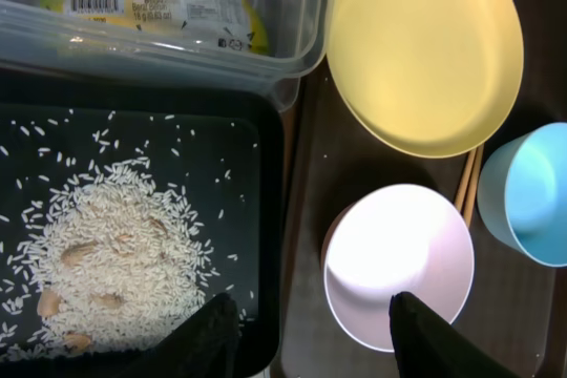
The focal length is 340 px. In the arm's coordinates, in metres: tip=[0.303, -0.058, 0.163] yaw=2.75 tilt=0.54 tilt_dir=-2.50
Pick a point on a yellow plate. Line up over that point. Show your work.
Yellow plate: pixel (426, 54)
Spot straight below the gripper: (244, 235)
Gap right in the image ≈ 0.154 m
Gap up in the image ≈ 0.153 m
Image right, in the arm's axes = (cos(yaw), sin(yaw)) = (cos(2.75), sin(2.75)) = (-0.924, 0.382)
Image up, in the arm's axes = (-sin(yaw), cos(yaw)) = (-0.382, -0.924)
Move = gap right × image right + gap up × image up = 0.154 × (-0.924, 0.382) + 0.153 × (-0.382, -0.924) = (-0.201, -0.083) m
Target = tip + move = (0.303, -0.058) + (-0.201, -0.083) = (0.102, -0.141) m
Length of the move = √((-0.201)² + (-0.083)²) = 0.217 m
Lined up before the move (within 0.02 m)? 0.217 ≥ 0.02, so no
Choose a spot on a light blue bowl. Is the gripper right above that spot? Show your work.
Light blue bowl: pixel (545, 194)
Spot straight below the gripper: (244, 235)
Gap right in the image ≈ 0.284 m
Gap up in the image ≈ 0.031 m
Image right, in the arm's axes = (cos(yaw), sin(yaw)) = (cos(2.75), sin(2.75)) = (-0.924, 0.382)
Image up, in the arm's axes = (-sin(yaw), cos(yaw)) = (-0.382, -0.924)
Move = gap right × image right + gap up × image up = 0.284 × (-0.924, 0.382) + 0.031 × (-0.382, -0.924) = (-0.274, 0.080) m
Target = tip + move = (0.303, -0.058) + (-0.274, 0.080) = (0.029, 0.022) m
Length of the move = √((-0.274)² + 0.080²) = 0.285 m
Lined up (within 0.02 m)? 0.285 ≥ 0.02, so no
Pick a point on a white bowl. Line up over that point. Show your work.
White bowl: pixel (398, 250)
Spot straight below the gripper: (244, 235)
Gap right in the image ≈ 0.129 m
Gap up in the image ≈ -0.017 m
Image right, in the arm's axes = (cos(yaw), sin(yaw)) = (cos(2.75), sin(2.75)) = (-0.924, 0.382)
Image up, in the arm's axes = (-sin(yaw), cos(yaw)) = (-0.382, -0.924)
Move = gap right × image right + gap up × image up = 0.129 × (-0.924, 0.382) + (-0.017) × (-0.382, -0.924) = (-0.113, 0.065) m
Target = tip + move = (0.303, -0.058) + (-0.113, 0.065) = (0.190, 0.007) m
Length of the move = √((-0.113)² + 0.065²) = 0.130 m
Lined up before the move (within 0.02 m)? 0.130 ≥ 0.02, so no
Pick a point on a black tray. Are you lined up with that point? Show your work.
Black tray: pixel (25, 98)
Spot straight below the gripper: (244, 235)
Gap right in the image ≈ -0.134 m
Gap up in the image ≈ 0.090 m
Image right, in the arm's axes = (cos(yaw), sin(yaw)) = (cos(2.75), sin(2.75)) = (-0.924, 0.382)
Image up, in the arm's axes = (-sin(yaw), cos(yaw)) = (-0.382, -0.924)
Move = gap right × image right + gap up × image up = -0.134 × (-0.924, 0.382) + 0.090 × (-0.382, -0.924) = (0.089, -0.134) m
Target = tip + move = (0.303, -0.058) + (0.089, -0.134) = (0.392, -0.192) m
Length of the move = √(0.089² + (-0.134)²) = 0.161 m
Lined up (within 0.02 m)? 0.161 ≥ 0.02, so no
